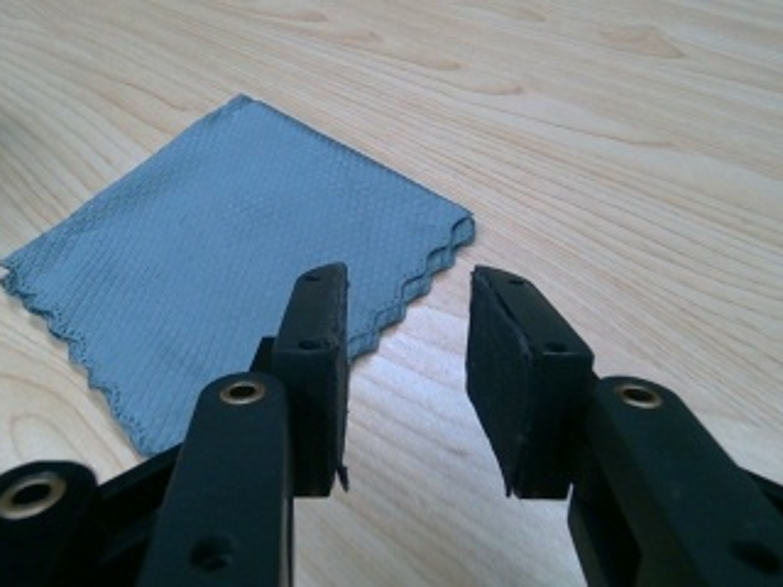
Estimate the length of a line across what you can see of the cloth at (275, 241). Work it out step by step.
Actual size ~ 12.7 cm
Endpoints: (88, 375), (381, 167)
Apparent size = sqrt((381 - 88)**2 + (375 - 167)**2) = 359 px
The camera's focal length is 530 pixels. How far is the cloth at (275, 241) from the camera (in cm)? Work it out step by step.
Depth = focal length * actual size / apparent size = 530 * 12.7 / 359 = 18.7 cm
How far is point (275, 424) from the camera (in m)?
0.07
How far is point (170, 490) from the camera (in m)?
0.06
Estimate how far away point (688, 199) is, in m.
0.19
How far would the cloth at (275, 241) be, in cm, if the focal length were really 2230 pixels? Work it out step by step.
Depth = focal length * actual size / apparent size = 2230 * 12.7 / 359 = 78.9 cm
